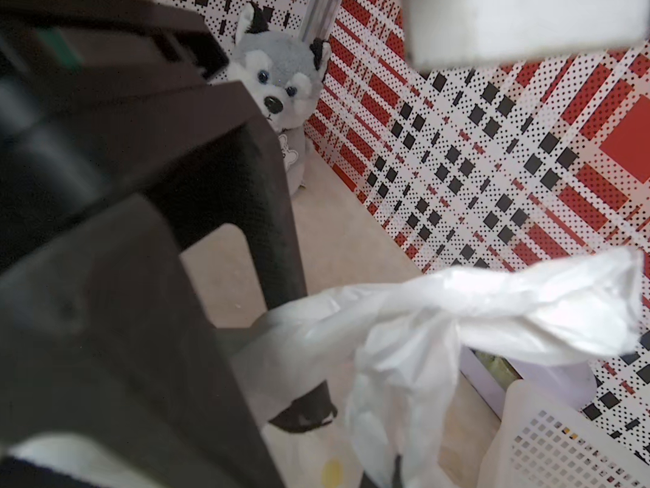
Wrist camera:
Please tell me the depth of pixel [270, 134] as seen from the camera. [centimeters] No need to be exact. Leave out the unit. 11
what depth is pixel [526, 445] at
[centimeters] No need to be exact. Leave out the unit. 44
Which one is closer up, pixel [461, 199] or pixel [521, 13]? pixel [521, 13]
